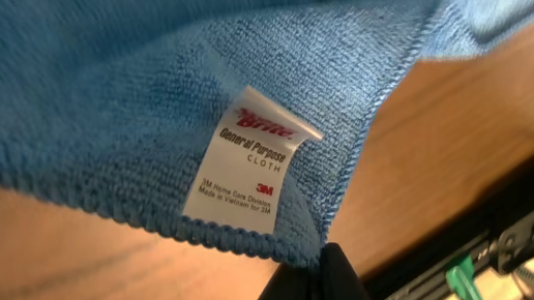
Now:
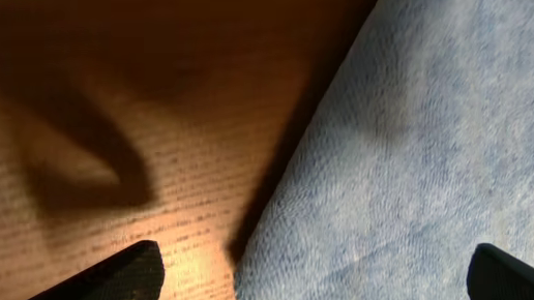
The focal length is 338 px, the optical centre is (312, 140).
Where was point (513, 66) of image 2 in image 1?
out of view
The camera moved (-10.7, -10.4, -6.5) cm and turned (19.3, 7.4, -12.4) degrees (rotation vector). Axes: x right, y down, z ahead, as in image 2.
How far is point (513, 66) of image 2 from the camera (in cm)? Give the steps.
In image 1: out of view, so can't triangulate
Estimated depth ≈ 15.9 cm
